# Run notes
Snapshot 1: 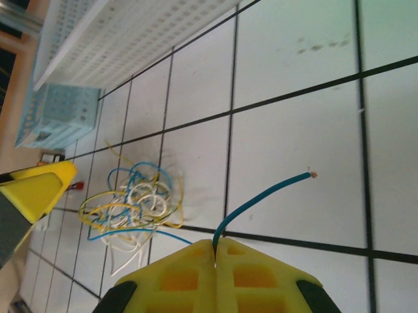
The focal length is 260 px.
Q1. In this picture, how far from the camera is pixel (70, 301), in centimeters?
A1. 37.8 centimetres.

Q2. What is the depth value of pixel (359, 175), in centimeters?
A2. Estimated at 14.1 centimetres.

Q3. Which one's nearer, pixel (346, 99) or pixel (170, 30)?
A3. I'd say pixel (346, 99).

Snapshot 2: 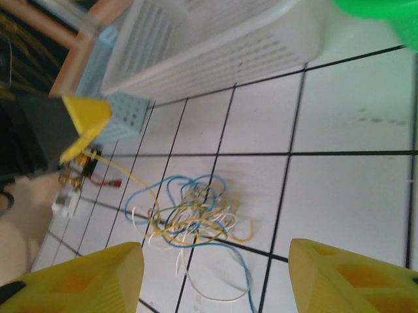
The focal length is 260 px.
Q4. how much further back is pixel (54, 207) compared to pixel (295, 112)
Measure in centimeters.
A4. My estimate is 31.9 centimetres.

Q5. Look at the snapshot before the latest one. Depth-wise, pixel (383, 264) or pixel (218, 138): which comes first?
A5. It's pixel (383, 264).

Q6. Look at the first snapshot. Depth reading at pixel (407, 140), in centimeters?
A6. It's about 12.9 centimetres away.

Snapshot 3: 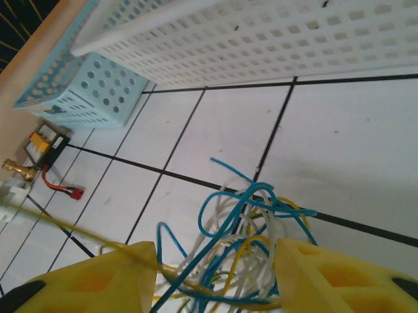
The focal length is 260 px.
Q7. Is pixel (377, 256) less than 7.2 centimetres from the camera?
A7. no

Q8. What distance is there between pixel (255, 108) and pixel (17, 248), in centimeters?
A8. I get 36.3 centimetres.

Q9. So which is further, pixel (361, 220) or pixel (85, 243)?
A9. The farther one is pixel (85, 243).

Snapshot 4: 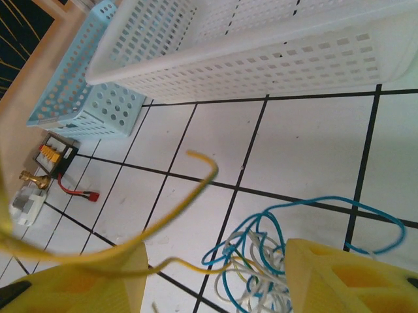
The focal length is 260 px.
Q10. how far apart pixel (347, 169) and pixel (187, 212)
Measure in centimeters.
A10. I get 15.3 centimetres.

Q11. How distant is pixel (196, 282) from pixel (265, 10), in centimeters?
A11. I'd say 32.8 centimetres.

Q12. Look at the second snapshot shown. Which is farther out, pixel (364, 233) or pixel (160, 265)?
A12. Pixel (160, 265), I'd say.

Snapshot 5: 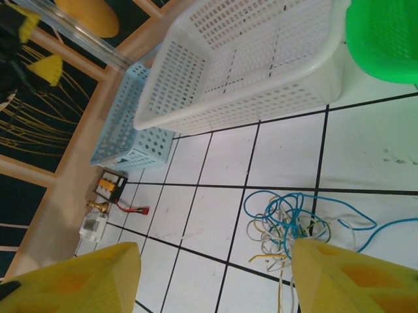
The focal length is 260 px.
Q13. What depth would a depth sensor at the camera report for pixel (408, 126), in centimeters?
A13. Somewhere near 23.9 centimetres.

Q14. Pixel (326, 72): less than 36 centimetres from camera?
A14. yes

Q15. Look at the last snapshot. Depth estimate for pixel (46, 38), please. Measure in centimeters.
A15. Close to 70.9 centimetres.

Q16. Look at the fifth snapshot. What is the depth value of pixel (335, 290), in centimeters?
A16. The camera is 6.2 centimetres from pixel (335, 290).

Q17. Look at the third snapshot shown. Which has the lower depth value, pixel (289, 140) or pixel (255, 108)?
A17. Closer: pixel (289, 140)

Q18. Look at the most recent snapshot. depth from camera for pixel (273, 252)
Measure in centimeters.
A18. About 28.3 centimetres from the camera.

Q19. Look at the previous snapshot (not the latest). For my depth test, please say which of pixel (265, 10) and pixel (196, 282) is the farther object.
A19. pixel (265, 10)

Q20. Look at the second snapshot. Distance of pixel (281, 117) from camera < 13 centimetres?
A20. no

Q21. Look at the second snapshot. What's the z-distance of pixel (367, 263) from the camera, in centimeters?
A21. About 7.0 centimetres.

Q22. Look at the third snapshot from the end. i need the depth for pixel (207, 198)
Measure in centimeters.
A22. Approximately 20.2 centimetres.

